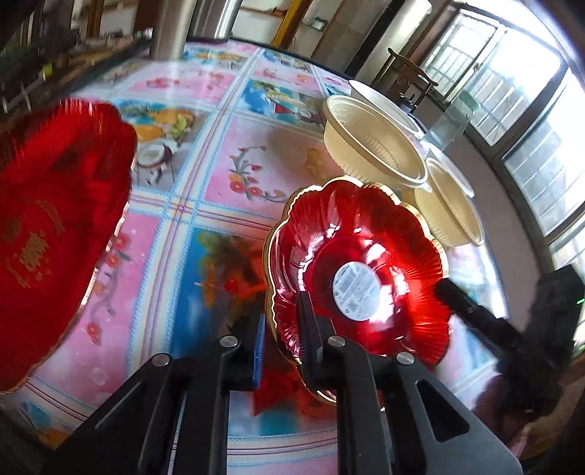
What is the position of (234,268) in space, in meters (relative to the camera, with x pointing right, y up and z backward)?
(-0.028, -0.018, -0.132)

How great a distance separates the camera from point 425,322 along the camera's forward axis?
0.489 ft

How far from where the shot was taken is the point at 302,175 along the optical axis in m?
0.199

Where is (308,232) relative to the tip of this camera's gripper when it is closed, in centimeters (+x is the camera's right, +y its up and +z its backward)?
(1.8, 3.9, -1.3)

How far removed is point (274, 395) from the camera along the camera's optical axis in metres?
0.102

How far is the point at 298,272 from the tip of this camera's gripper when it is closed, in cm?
1.9

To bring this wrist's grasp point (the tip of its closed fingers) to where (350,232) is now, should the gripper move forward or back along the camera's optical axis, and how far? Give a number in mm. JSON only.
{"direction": "forward", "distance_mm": 33}

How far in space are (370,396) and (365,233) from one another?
0.133 m

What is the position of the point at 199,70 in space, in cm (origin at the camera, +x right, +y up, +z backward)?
(-12.5, 25.9, -25.6)

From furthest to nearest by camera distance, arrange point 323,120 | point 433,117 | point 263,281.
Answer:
point 433,117
point 323,120
point 263,281

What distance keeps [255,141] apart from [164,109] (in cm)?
10.8

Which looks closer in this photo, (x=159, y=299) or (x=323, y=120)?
(x=159, y=299)

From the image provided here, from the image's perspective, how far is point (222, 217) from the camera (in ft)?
0.482

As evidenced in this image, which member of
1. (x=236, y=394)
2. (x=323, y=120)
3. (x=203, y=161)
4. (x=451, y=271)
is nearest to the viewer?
(x=236, y=394)

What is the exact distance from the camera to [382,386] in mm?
65

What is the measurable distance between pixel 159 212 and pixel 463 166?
61.56 inches

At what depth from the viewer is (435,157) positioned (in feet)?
0.966

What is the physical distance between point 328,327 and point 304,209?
73 millimetres

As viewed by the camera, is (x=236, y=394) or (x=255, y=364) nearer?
(x=255, y=364)

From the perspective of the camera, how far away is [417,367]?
0.199 feet

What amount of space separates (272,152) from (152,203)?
0.120 m

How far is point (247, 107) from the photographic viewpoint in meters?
0.233

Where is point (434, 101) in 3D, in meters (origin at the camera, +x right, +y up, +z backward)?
(1.165, 1.043, -1.167)

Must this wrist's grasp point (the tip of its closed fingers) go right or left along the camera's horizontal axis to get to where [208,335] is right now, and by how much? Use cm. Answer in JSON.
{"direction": "left", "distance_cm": 3.8}

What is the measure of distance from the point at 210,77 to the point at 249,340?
1.091 feet

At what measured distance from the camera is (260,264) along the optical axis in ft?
0.462
